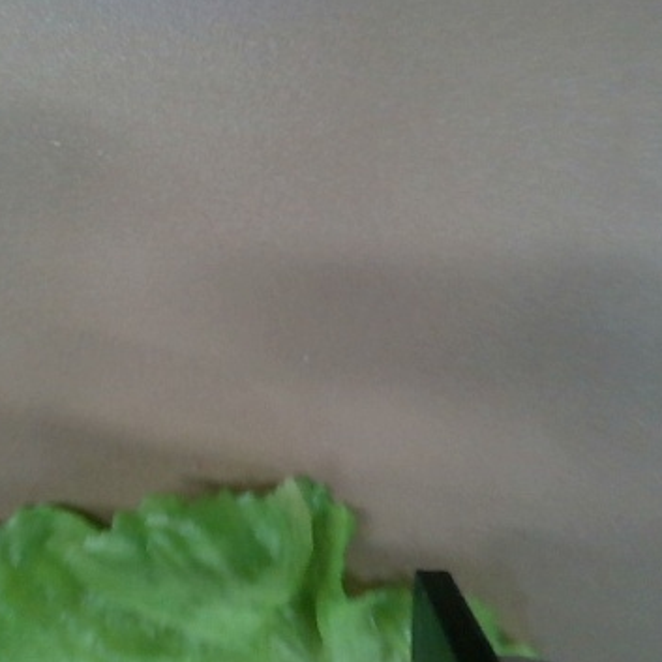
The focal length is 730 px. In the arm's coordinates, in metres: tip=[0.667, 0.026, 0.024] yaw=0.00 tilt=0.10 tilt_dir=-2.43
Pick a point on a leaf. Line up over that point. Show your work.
Leaf: pixel (188, 636)
Spot straight below the gripper: (210, 566)
Error right in the image ≈ -0.007 m
Error up in the image ≈ -0.023 m
Image right, in the arm's axes = (cos(yaw), sin(yaw)) = (cos(0.00), sin(0.00)) = (1.000, 0.000)
Image up, in the arm's axes = (-sin(yaw), cos(yaw)) = (0.000, 1.000)
Move = error right × image right + error up × image up = -0.007 × (1.000, 0.000) + (-0.023) × (0.000, 1.000) = (-0.007, -0.023) m
Goal = tip + move = (0.667, 0.026) + (-0.007, -0.023) = (0.660, 0.003) m
Distance to move = √((-0.007)² + (-0.023)²) = 0.024 m
Lined up already (within 0.02 m)? 0.024 ≥ 0.02, so no
